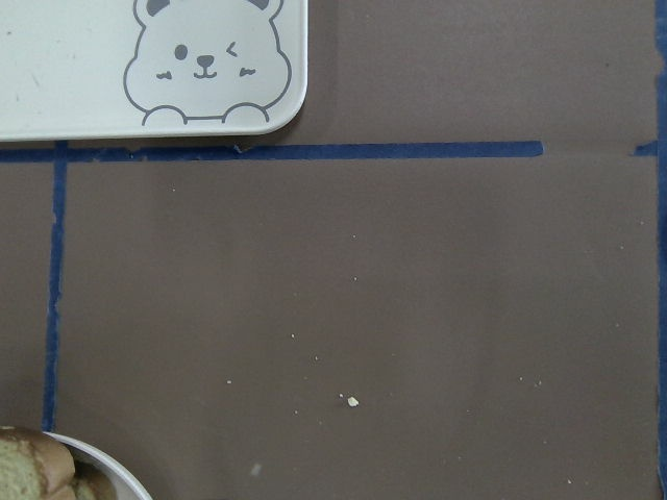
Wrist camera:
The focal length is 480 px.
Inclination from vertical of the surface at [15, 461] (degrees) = 77
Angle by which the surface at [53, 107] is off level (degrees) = 1
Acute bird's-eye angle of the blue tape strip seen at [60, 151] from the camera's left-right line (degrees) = 89
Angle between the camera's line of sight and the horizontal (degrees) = 83
